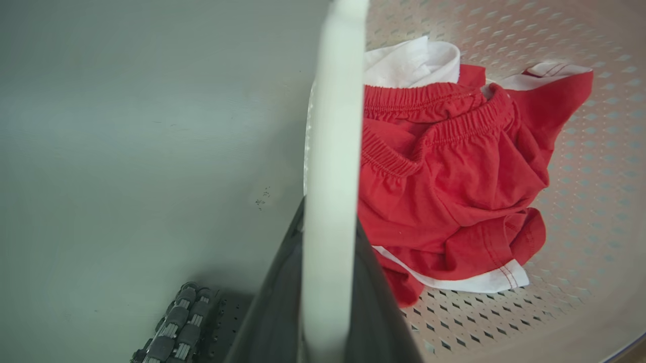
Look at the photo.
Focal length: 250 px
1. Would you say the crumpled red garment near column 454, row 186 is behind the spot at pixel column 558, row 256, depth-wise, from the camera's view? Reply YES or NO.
NO
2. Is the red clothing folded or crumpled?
The red clothing is crumpled.
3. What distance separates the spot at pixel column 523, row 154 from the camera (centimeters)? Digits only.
17.6
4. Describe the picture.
A pale perforated basket holding red and white fabric items stands on a grey surface, with a blurry white bar in front of the camera and a dark textured object at the lower left.
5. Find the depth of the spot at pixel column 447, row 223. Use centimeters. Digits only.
17.2
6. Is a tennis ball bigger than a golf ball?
Yes, a tennis ball is bigger than a golf ball.
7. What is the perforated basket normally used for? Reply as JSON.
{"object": "perforated basket", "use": "holding laundry"}
